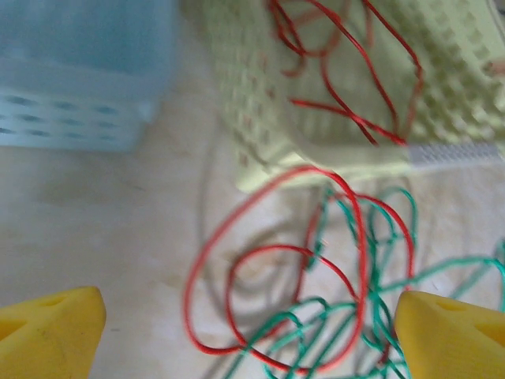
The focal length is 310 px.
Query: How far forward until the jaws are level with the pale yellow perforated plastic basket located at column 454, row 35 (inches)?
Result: 8.5
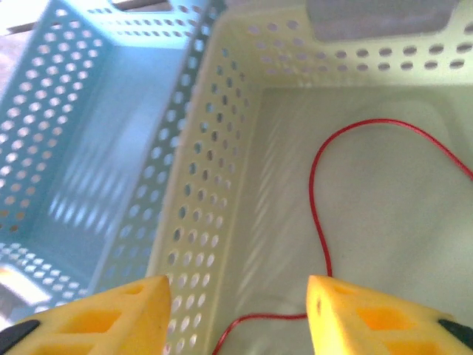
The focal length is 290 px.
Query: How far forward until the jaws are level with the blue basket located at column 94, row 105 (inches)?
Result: 11.4
